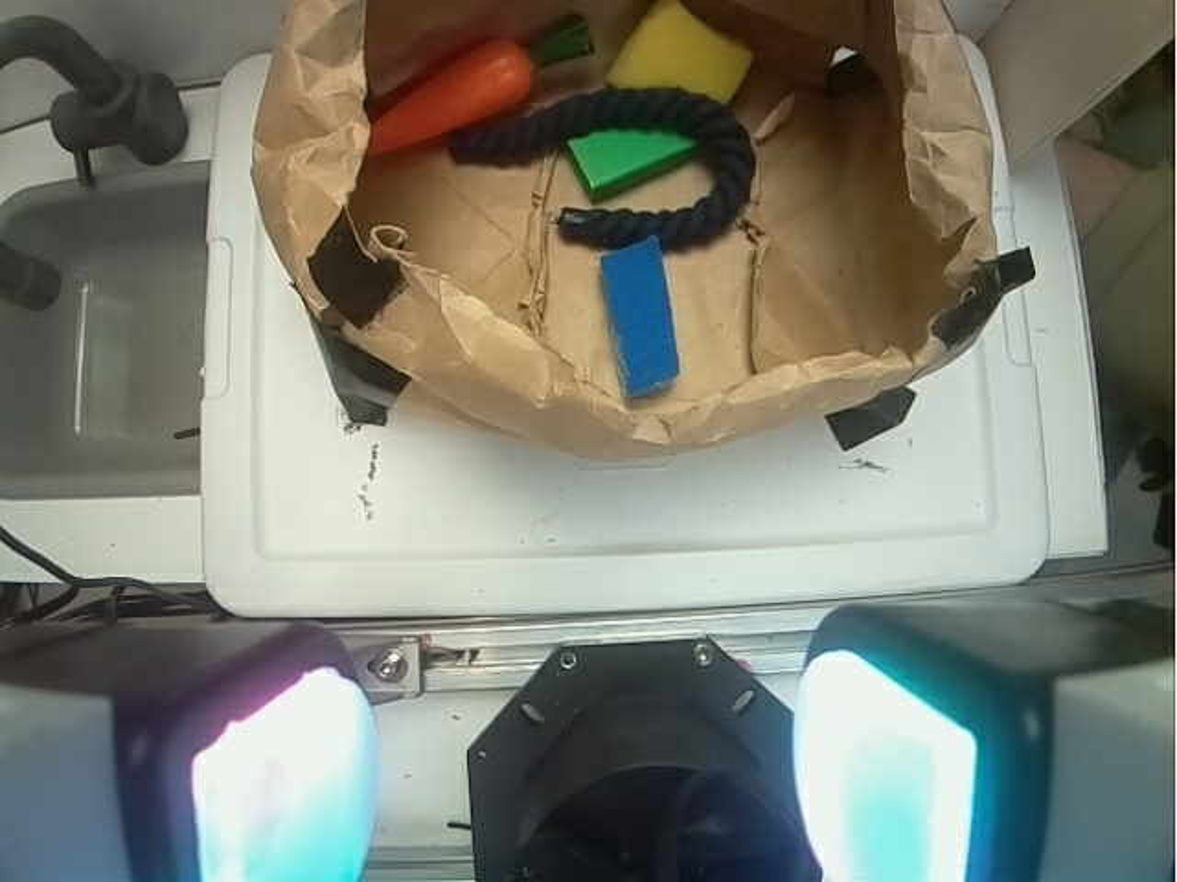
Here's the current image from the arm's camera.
Side to side, the width of the blue sponge is about 1.1 inches.
Based on the photo, the length of the blue sponge is estimated at 2.8 inches.
Taking depth into account, the brown paper bag @ (442, 359) and the grey tub @ (92, 329) are 11.1 inches apart.
